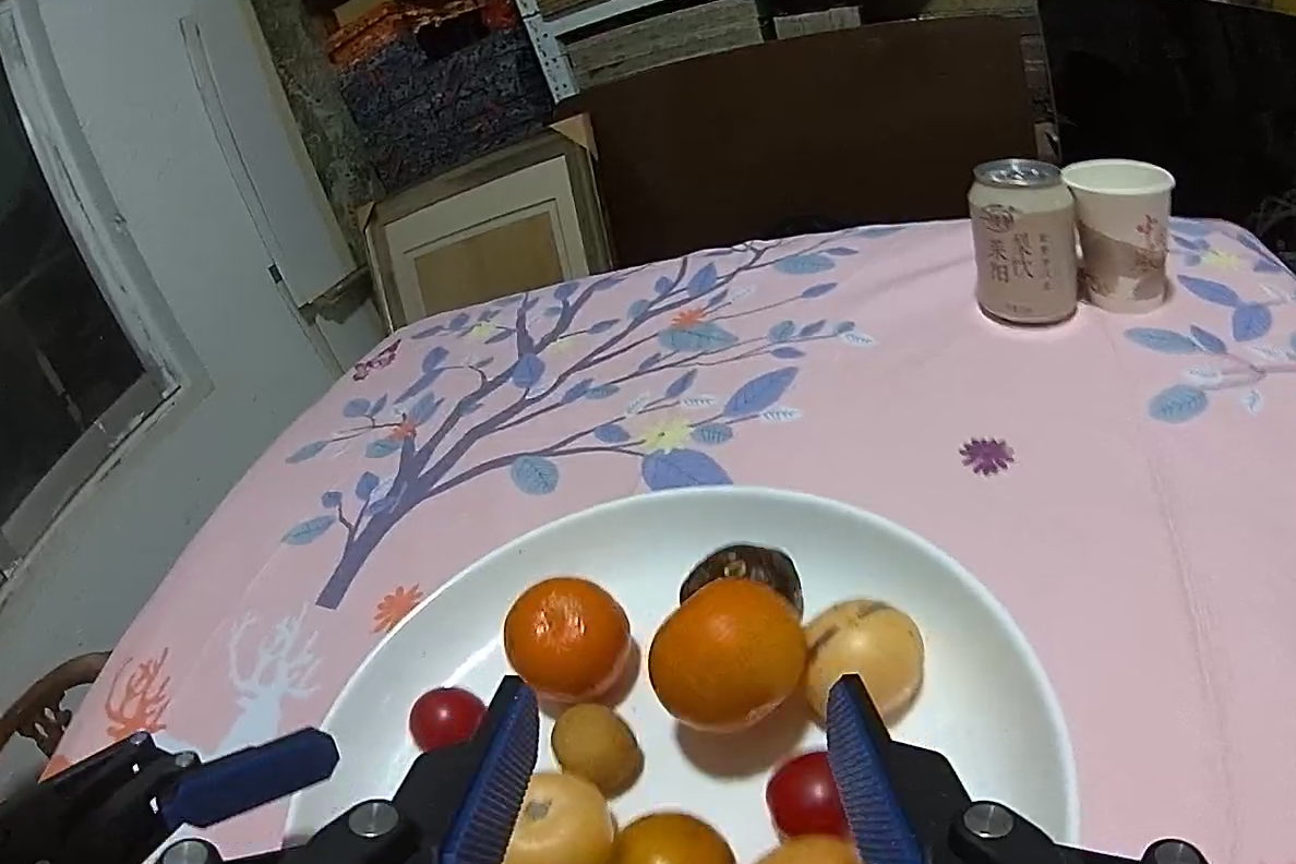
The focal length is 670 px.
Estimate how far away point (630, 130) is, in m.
1.143
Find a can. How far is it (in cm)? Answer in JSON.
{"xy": [1022, 207], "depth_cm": 30.9}
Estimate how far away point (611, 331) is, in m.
0.503
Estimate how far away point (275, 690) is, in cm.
30.8
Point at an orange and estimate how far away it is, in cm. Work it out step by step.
Position in the image: (732, 651)
Opposite edges: (672, 713), (785, 600)
Apparent size = √((785 − 672)² + (713 − 600)²) = 160 px
Physical size ≈ 4.7 cm
Distance from the camera = focal length × physical size / apparent size = 670 × 4.7 / 160 = 19.7 cm
